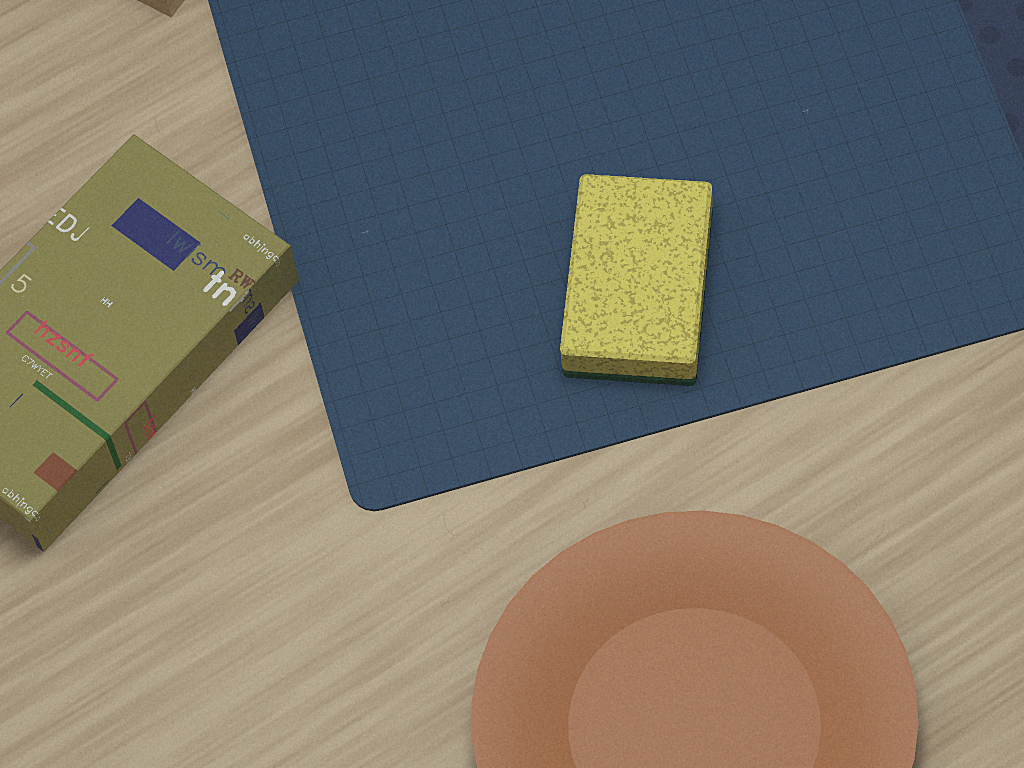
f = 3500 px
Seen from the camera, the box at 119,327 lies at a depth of 5.3 feet.
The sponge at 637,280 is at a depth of 5.3 feet.
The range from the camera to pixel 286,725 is 5.1 feet.
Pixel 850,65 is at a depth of 5.6 feet.
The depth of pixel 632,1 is 5.7 feet.
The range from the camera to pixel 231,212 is 5.4 feet.
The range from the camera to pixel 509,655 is 5.1 feet.
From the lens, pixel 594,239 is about 5.4 feet away.
